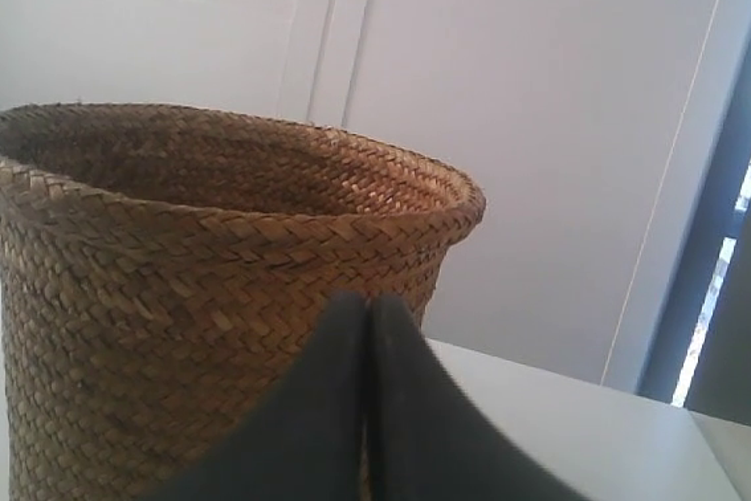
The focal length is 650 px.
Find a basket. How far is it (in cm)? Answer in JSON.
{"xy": [175, 243], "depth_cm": 23.3}
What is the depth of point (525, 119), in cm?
100.8
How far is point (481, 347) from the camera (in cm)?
108.3
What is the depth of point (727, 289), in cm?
96.7
